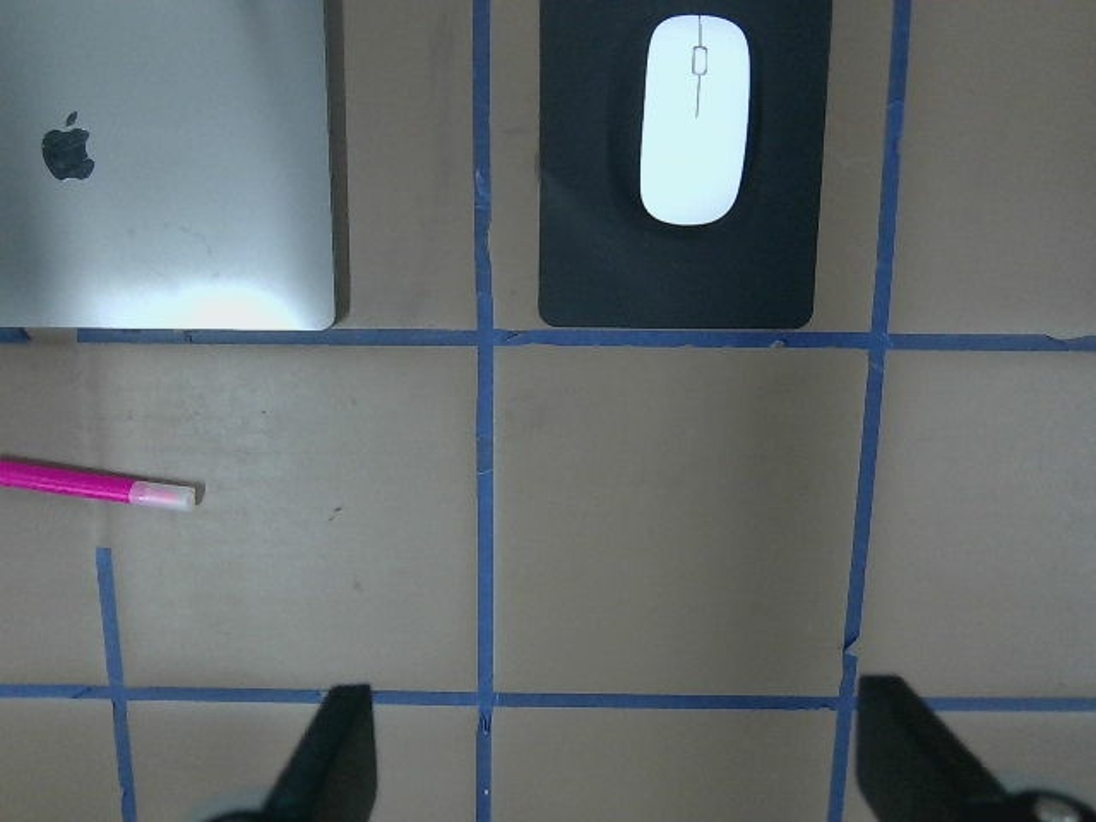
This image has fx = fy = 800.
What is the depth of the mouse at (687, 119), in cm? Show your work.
Real size ~ 5.8 cm
Edges: (644, 117), (748, 124)
Size in the image = sqrt((748 - 644)**2 + (124 - 117)**2) = 104 px
Distance from the camera = focal length * real size / size in the image = 800 * 5.8 / 104 = 44.6 cm
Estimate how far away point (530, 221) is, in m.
0.47
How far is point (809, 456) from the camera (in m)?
0.50
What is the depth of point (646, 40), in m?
0.45
